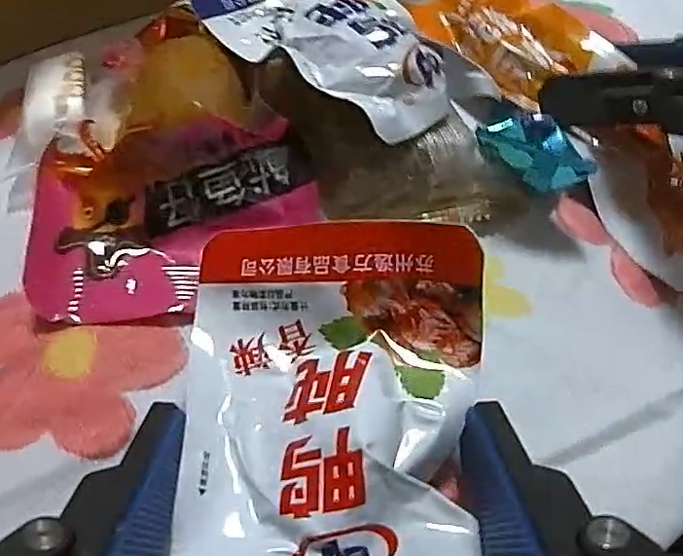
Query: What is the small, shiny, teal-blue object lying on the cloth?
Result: A crinkled foil-like wrapper
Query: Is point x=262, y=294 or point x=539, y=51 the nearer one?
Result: point x=262, y=294
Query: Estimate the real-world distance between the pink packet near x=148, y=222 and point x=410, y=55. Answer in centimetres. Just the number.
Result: 8.5
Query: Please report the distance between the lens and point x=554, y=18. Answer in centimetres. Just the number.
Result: 21.2
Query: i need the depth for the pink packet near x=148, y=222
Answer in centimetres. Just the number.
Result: 15.3
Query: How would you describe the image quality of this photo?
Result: The photo is somewhat soft and grainy, with bright glare on the shiny packaging.
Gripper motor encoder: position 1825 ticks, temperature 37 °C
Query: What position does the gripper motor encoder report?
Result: 1825 ticks
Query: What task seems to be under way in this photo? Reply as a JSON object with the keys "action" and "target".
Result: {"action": "picking up or handling", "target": "packaged snack"}
